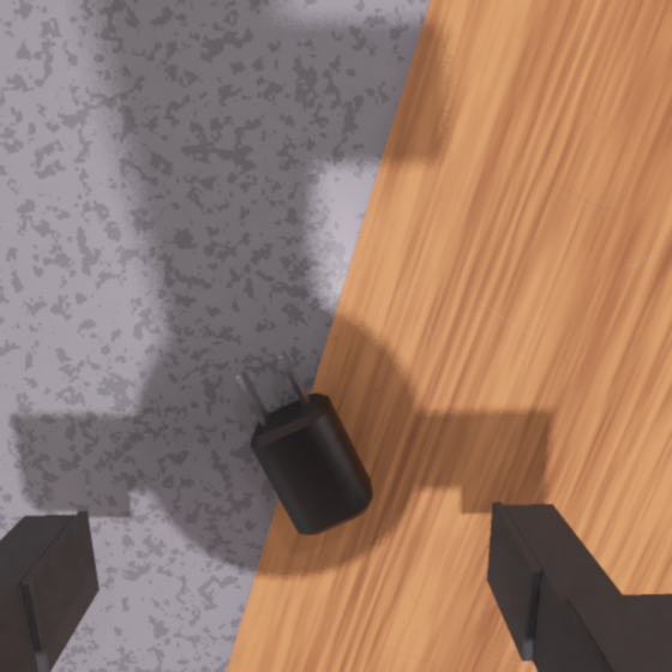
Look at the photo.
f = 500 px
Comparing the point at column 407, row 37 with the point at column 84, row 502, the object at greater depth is the point at column 84, row 502.
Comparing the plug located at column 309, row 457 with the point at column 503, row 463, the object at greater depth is the point at column 503, row 463.
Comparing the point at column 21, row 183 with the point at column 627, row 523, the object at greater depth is the point at column 627, row 523.
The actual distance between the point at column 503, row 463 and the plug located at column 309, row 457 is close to 0.064 meters.
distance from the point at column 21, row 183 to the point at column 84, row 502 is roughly 0.097 meters
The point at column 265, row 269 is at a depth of 0.143 meters.
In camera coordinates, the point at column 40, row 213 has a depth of 0.140 meters.
